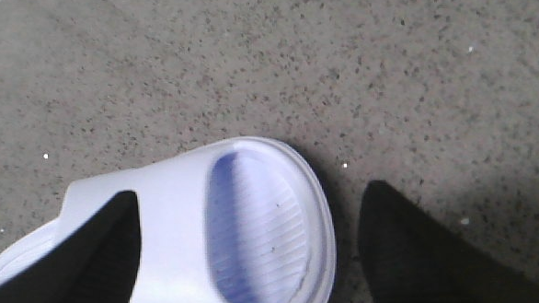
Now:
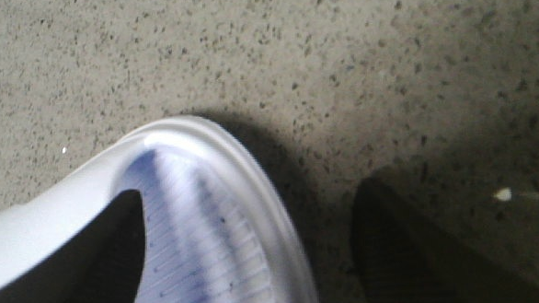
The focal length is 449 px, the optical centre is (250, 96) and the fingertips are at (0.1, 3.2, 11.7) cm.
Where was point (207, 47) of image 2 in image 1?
[284, 99]
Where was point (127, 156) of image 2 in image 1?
[220, 151]
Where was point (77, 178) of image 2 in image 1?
[183, 158]
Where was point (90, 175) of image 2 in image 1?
[193, 158]
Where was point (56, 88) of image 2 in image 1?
[156, 105]
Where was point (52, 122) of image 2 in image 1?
[146, 129]
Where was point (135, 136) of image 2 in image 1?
[227, 142]
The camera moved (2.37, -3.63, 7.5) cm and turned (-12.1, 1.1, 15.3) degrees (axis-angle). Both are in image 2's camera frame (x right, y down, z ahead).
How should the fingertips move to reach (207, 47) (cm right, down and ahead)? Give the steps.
Match in image 1: (284, 99)
Lens distortion: small
Without the rotation = (284, 99) rotated by (12.1, -1.1, -15.3) degrees = (263, -4)
Parallax in x = 263 - 207 = 56 px
Pixels from centre = 263 - 250 = 13 px
Depth = (focal length × move right - pixels from centre × move ahead) / parallax = (449 × 2.37 - 13 × 7.5) / 56 = (1064.13 - 97.5) / 56 = 966.63 / 56 = 17.3 cm
Right of the camera = (x - centre x) × depth / focal length = (207 - 250) × 17.3 / 449 = -1.7 cm
Down from the camera = (y - centre y) × depth / focal length = (47 - 96) × 17.3 / 449 = -1.9 cm
From the fingertips = (right, down, depth) - fingertips = (-1.7, -1.9, 17.3) - (0.1, 3.2, 11.7) = (-1.8, -5.1, 5.6) cm
Would the fingertips close on that exact spot? no
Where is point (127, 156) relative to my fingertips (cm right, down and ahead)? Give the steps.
Match in image 1: (220, 151)
Lens distortion: small
Without the rotation = (220, 151) rotated by (12.1, -1.1, -15.3) degrees = (215, 64)
Parallax in y = 64 - 156 = -92 px
Pixels from centre = 64 - 96 = -32 px
Depth = (focal length × move down - pixels from centre × move ahead) / parallax = (449 × (-3.63) - (-32) × 7.5) / (-92) = (-1629.87 - (-240)) / (-92) = -1389.87 / (-92) = 15.1 cm
Right of the camera = (x - centre x) × depth / focal length = (127 - 250) × 15.1 / 449 = -4.1 cm
Down from the camera = (y - centre y) × depth / focal length = (156 - 96) × 15.1 / 449 = 2.0 cm
From the fingertips = (right, down, depth) - fingertips = (-4.1, 2.0, 15.1) - (0.1, 3.2, 11.7) = (-4.2, -1.2, 3.4) cm
Would the fingertips close on that exact spot? no
